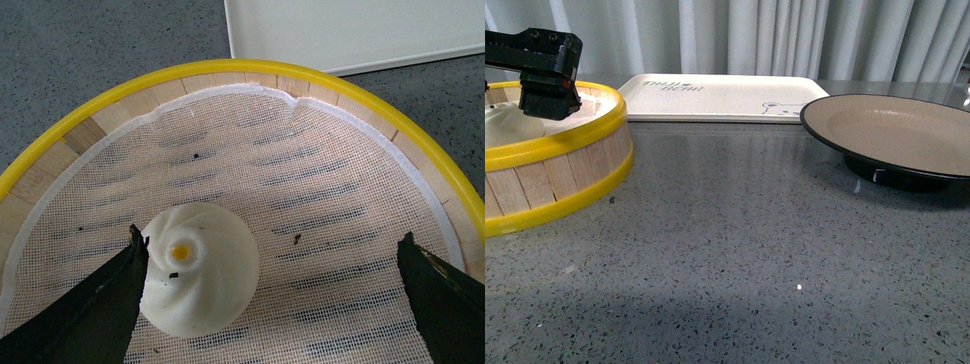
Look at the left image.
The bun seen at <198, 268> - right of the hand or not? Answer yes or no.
no
